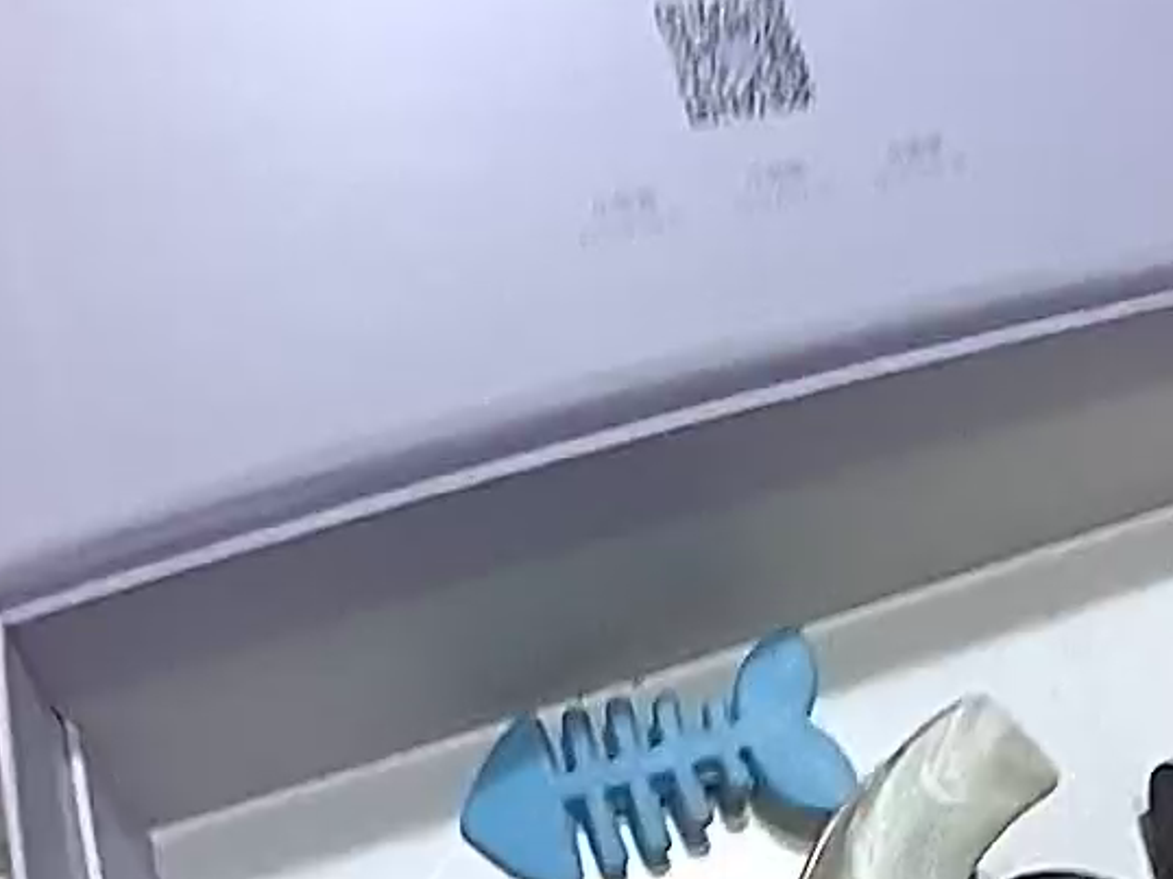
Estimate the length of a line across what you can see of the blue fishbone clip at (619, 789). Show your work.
True size ≈ 5.2 cm
Edges: (466, 840), (816, 724)
Apparent size = √((816 - 466)² + (840 - 724)²) = 369 px
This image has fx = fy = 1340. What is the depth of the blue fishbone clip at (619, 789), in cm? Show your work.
Depth = focal length · true size / apparent size = 1340 · 5.2 / 369 = 18.9 cm
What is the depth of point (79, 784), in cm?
15.4
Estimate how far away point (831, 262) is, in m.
0.169
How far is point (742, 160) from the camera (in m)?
0.167
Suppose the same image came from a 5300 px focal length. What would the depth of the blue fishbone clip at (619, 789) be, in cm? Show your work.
Depth = focal length · true size / apparent size = 5300 · 5.2 / 369 = 74.7 cm
